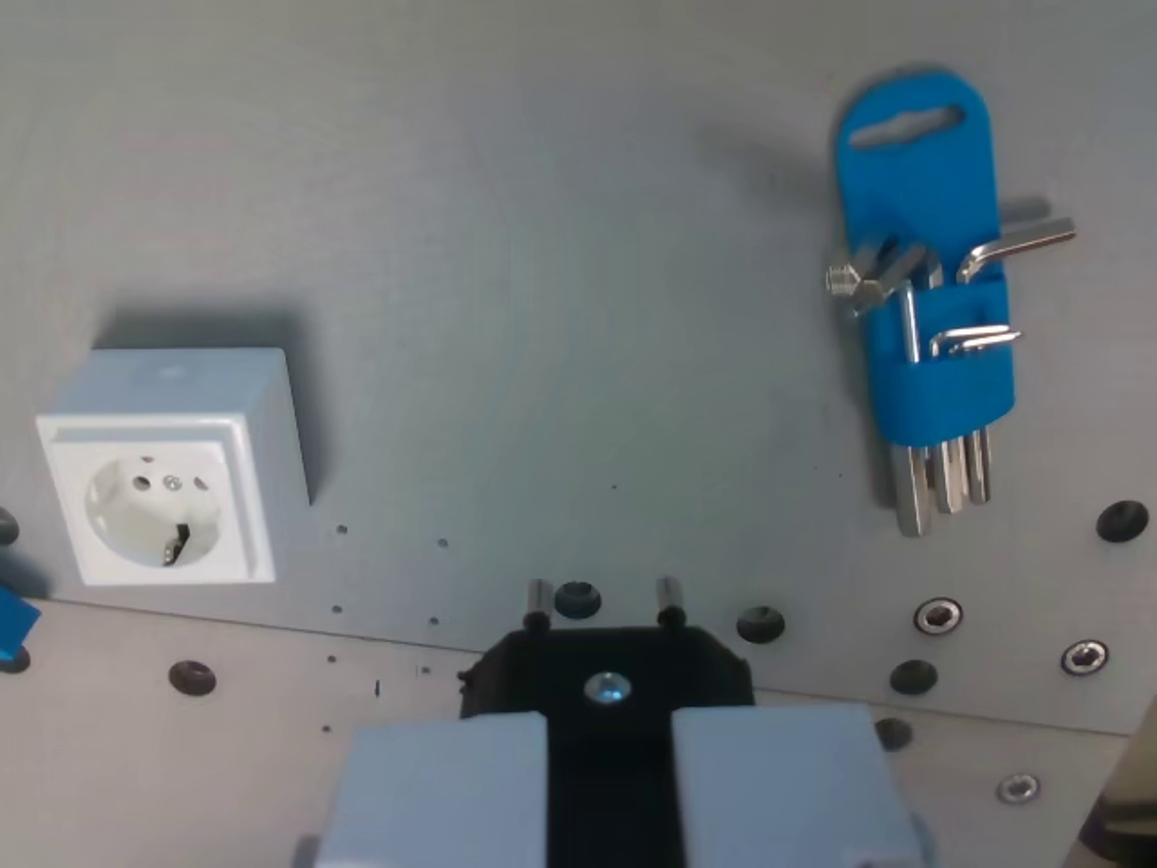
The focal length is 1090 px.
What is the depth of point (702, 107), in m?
0.315
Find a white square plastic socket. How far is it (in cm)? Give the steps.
Position in the image: (170, 443)
Endpoints: (51, 469), (300, 463)
Span in the image = sqrt((300 - 51)^2 + (469 - 463)^2) = 249 px
Real span ≈ 7.4 cm
Depth = focal length * real span / span in the image = 1090 * 7.4 / 249 = 32.4 cm
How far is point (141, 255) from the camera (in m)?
0.339
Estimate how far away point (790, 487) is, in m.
0.379
